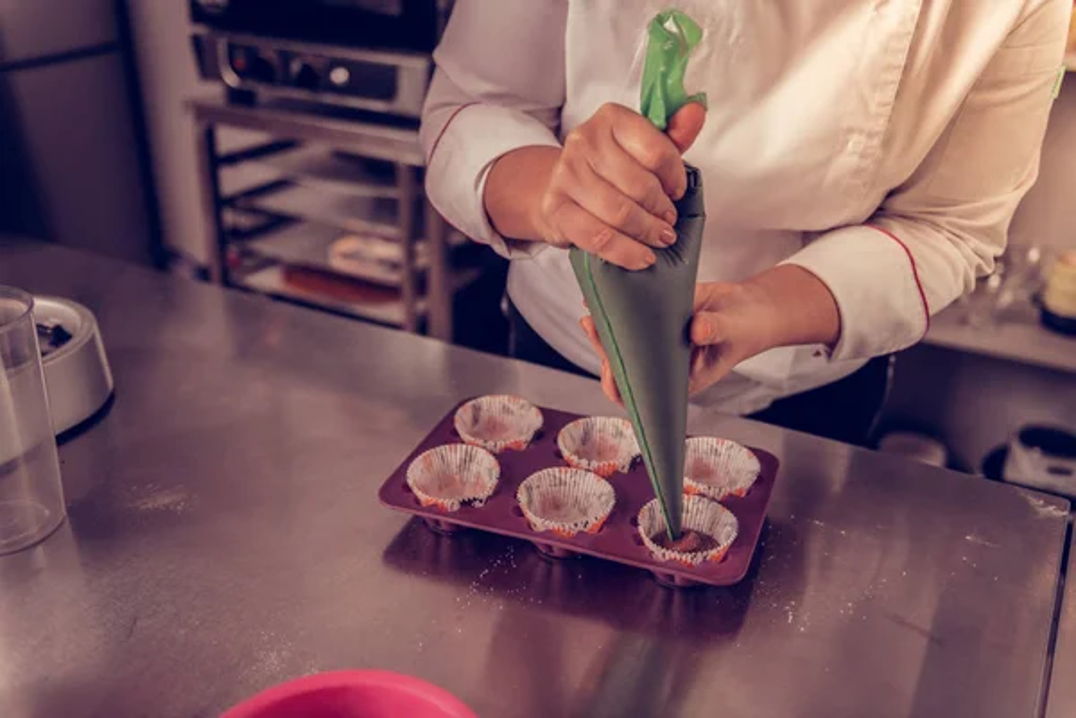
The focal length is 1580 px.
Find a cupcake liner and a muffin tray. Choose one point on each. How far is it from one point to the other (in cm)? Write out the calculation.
Cupcake liner: pixel (693, 521), depth ≈ 110.7 cm
Muffin tray: pixel (583, 542), depth ≈ 107.2 cm
Difference across the image ≈ 7.8 cm
Depth difference = 110.7 - 107.2 = 3.5 cm
Distance = √(difference across the image² + depth difference²) = √(7.8² + 3.5²) = 8.5 cm
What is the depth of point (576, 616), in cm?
104.4
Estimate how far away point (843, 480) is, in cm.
119.5
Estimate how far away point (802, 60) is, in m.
1.262
